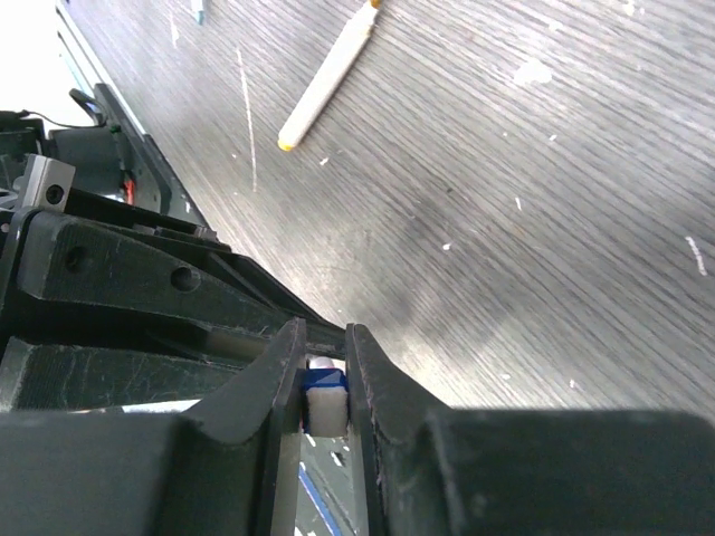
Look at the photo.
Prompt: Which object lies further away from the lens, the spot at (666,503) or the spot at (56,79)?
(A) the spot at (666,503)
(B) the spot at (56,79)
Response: B

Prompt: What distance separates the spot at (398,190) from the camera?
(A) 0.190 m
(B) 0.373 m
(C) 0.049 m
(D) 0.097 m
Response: A

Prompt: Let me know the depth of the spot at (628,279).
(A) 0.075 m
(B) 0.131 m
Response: B

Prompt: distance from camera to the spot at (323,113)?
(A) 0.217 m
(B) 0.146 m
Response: A

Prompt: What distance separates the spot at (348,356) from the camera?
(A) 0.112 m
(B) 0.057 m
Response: A

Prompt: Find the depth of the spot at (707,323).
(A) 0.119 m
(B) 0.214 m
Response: A

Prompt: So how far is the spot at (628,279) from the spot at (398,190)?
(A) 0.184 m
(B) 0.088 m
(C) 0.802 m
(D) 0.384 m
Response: B

